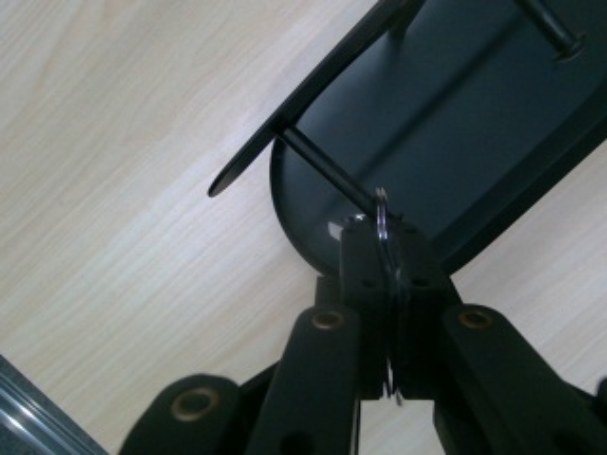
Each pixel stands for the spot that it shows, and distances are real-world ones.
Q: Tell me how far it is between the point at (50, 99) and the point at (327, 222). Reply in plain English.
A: It comes to 8.1 in.
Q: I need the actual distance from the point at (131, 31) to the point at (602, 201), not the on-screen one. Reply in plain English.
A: Best guess: 13.6 in.
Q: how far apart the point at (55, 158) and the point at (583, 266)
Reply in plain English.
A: ~15.0 in
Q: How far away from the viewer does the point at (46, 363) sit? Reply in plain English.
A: Roughly 12.6 in.
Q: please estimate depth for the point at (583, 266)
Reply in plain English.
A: Around 11.1 in.
